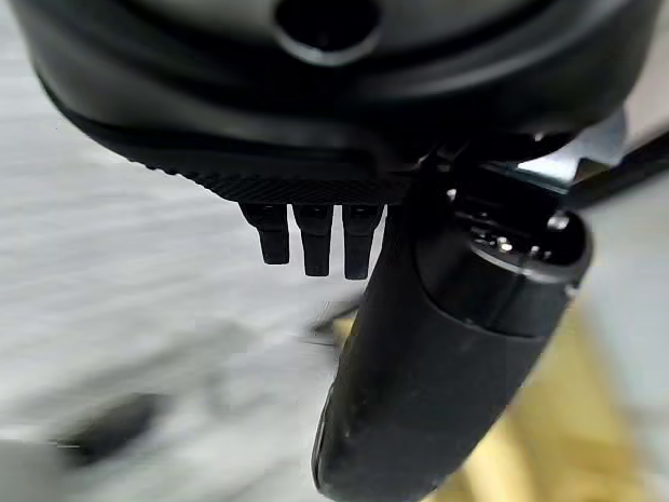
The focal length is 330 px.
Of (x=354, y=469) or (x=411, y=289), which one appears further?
(x=354, y=469)

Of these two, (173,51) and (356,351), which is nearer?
(173,51)

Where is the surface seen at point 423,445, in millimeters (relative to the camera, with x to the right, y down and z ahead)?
(22, 49, 80)

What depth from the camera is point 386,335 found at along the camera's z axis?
0.236 ft

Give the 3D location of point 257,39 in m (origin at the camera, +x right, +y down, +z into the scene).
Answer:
(-0.011, -0.029, 0.048)

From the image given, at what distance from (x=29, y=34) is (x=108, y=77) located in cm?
1.1

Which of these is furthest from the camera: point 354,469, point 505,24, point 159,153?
point 354,469

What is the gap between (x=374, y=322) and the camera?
0.075 m

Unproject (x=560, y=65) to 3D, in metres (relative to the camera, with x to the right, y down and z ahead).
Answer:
(0.032, -0.026, 0.046)

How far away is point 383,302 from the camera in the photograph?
0.071 meters

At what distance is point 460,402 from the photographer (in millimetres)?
70

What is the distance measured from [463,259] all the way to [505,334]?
17 millimetres

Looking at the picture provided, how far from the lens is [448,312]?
2.37 inches

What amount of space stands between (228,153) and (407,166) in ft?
0.111

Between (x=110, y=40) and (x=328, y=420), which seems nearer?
(x=110, y=40)

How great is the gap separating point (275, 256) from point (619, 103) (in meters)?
0.132

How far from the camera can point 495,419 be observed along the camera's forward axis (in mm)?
73

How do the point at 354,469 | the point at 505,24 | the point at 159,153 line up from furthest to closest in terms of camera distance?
the point at 354,469 → the point at 159,153 → the point at 505,24

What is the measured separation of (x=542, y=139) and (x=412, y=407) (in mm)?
61

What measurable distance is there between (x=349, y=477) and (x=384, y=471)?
0.012m

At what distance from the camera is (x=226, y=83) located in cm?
5.2

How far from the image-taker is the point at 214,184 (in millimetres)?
82

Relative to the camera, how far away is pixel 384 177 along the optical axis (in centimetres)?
7.1
